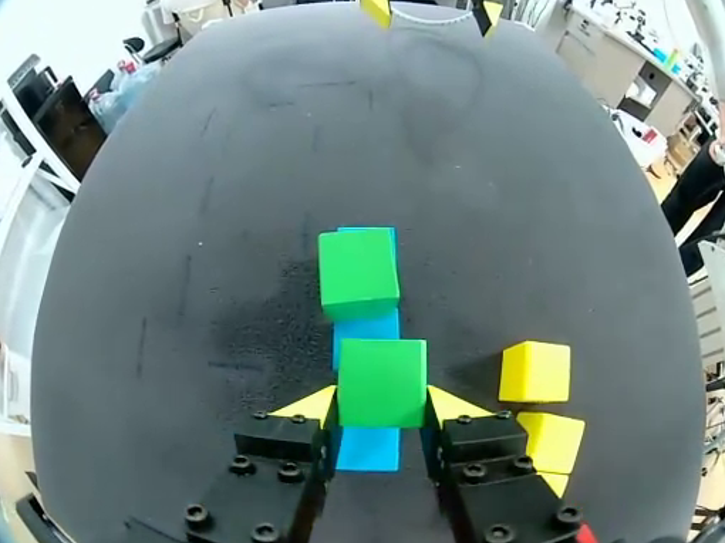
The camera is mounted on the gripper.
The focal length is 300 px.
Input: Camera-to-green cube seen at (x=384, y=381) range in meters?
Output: ~0.098 metres.
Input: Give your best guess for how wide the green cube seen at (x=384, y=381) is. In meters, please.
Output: ~0.031 metres.
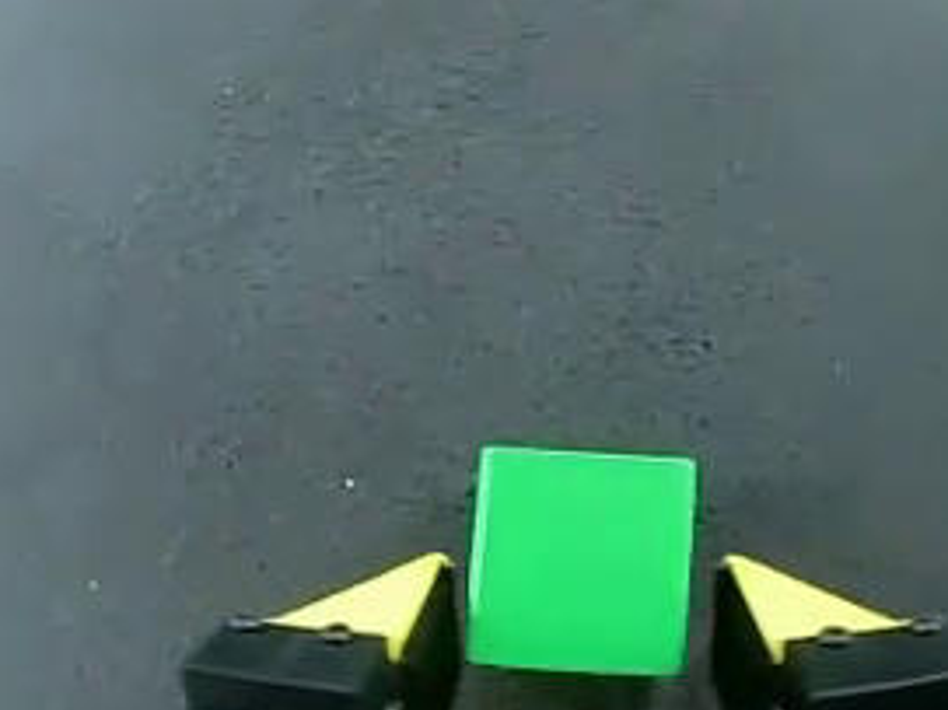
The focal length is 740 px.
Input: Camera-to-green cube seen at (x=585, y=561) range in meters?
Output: ~0.095 metres.
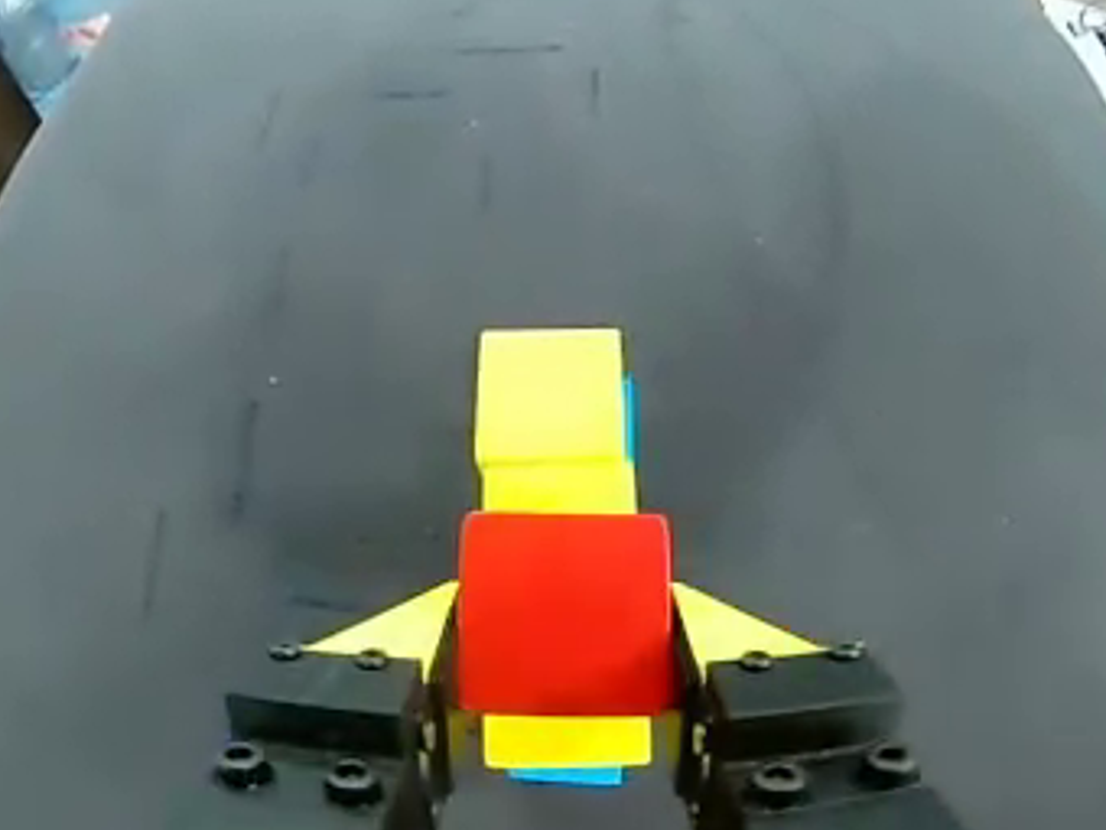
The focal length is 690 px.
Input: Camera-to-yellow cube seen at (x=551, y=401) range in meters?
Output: ~0.142 metres.
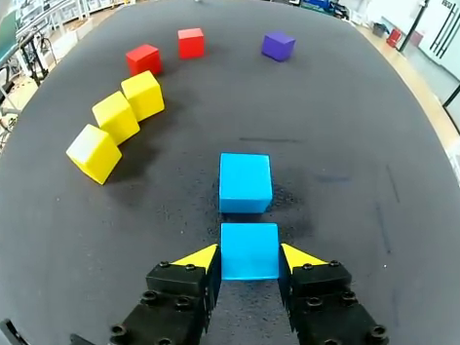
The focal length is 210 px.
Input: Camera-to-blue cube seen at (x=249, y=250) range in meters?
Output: ~0.096 metres.
